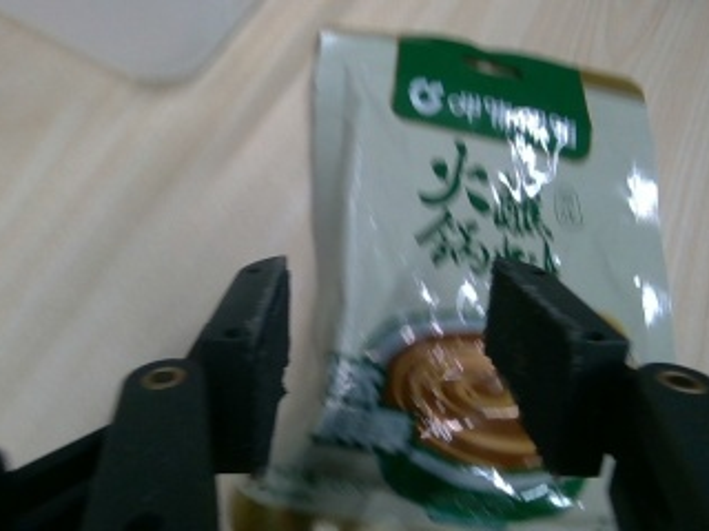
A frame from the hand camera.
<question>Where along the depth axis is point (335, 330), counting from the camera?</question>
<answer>That's 14.4 centimeters.</answer>
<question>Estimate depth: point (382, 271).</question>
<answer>Depth: 15.0 centimeters.</answer>
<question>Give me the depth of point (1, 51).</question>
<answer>Point (1, 51) sits about 16.8 centimeters away.</answer>
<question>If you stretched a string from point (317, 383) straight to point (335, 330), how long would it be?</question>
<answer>~1.6 centimeters</answer>
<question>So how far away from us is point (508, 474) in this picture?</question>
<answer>Depth: 12.9 centimeters.</answer>
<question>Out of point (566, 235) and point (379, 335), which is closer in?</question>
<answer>Point (379, 335) is closer to the camera.</answer>
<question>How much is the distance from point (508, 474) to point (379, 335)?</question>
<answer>Roughly 5.1 centimeters.</answer>
